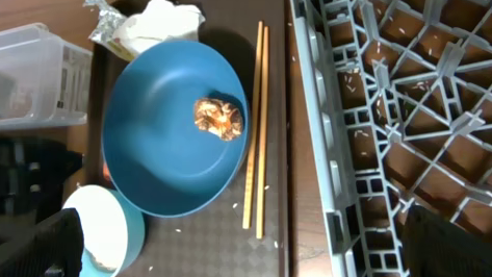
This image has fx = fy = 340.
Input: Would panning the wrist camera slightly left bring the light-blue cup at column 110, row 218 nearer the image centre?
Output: yes
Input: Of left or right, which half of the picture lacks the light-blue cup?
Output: right
